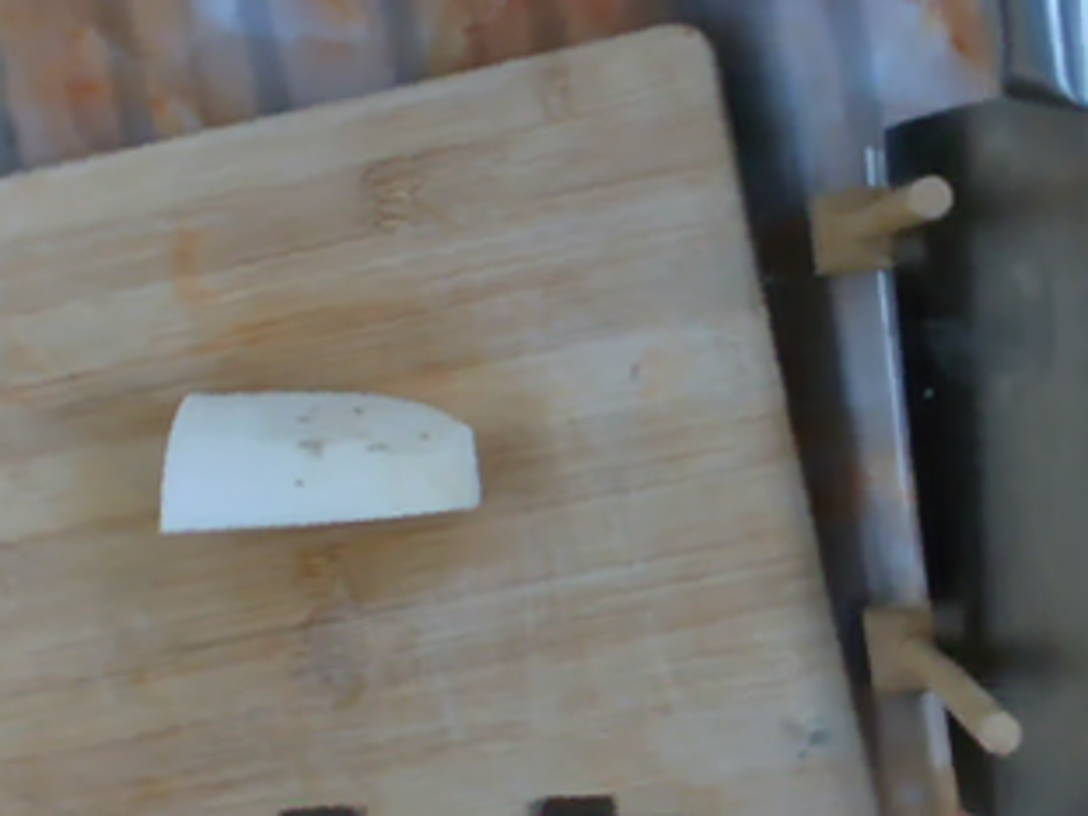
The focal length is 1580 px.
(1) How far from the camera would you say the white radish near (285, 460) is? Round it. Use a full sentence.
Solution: In camera coordinates, the white radish near (285, 460) has a depth of 40 cm.
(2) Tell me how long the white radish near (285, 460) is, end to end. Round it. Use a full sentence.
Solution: The maximum extent of the white radish near (285, 460) is roughly 8 cm.
